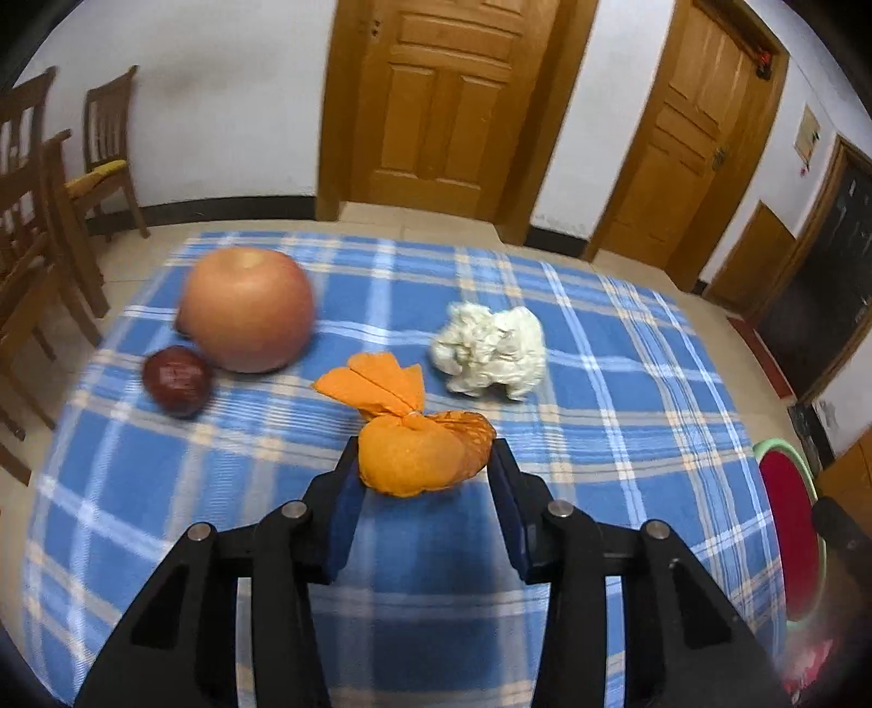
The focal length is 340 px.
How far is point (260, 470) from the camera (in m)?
0.136
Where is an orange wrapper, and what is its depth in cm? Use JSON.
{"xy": [420, 455], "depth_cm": 10.0}
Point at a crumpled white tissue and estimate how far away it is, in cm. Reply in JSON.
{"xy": [491, 357], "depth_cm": 16.2}
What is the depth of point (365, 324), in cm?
20.9
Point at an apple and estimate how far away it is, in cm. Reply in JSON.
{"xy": [248, 308], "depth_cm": 13.8}
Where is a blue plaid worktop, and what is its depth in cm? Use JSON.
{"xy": [627, 382], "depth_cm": 21.6}
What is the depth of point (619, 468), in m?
0.169
